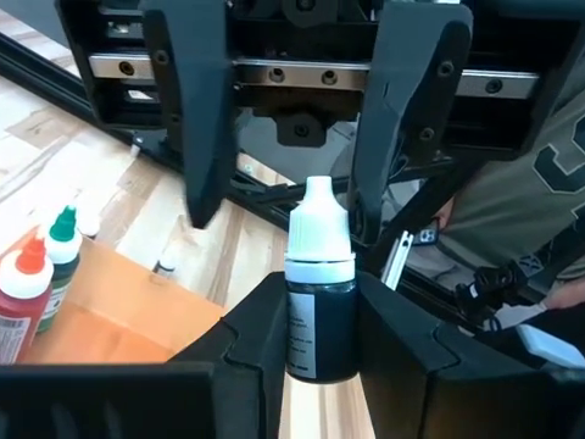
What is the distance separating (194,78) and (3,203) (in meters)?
0.35

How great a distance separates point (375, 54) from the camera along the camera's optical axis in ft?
0.41

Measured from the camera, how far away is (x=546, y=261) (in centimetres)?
65.8

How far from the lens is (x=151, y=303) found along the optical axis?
0.34 meters

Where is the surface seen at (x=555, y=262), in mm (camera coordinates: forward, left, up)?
(649, -431, -71)

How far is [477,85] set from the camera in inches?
5.89

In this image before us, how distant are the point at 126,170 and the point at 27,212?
159mm

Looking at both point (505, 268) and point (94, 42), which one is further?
point (505, 268)

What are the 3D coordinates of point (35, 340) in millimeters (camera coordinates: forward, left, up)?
(297, 198, -93)

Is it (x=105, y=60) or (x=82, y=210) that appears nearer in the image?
(x=105, y=60)

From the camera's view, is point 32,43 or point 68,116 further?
point 32,43

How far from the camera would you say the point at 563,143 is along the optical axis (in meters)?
0.79

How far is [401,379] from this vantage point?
70 millimetres

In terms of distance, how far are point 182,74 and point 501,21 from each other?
11.1 centimetres

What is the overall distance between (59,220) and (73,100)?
1.209 feet

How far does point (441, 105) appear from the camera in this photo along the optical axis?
0.14 meters

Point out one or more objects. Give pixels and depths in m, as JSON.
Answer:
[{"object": "dark bottle", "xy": [319, 299], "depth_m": 0.092}]

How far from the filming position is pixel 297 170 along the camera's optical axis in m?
0.79
